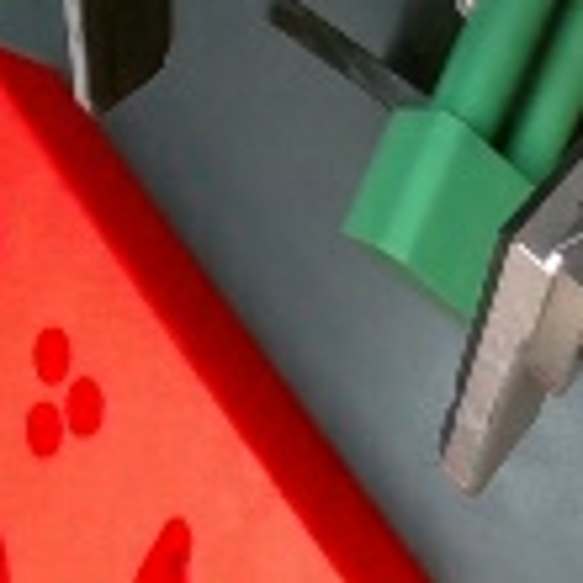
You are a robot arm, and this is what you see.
The surface at x=156, y=145 appears at a camera distance of 329 millimeters.
The z-distance from the camera to the surface at x=182, y=257 is 311 millimeters.
In the real scene, the surface at x=251, y=378 and the surface at x=516, y=384 are separated by 167 millimeters, point to point.
Of the surface at x=39, y=299 and the surface at x=516, y=384, the lower depth value goes to the surface at x=516, y=384.
As far as I can tell, the surface at x=251, y=378 is 279 millimeters from the camera.
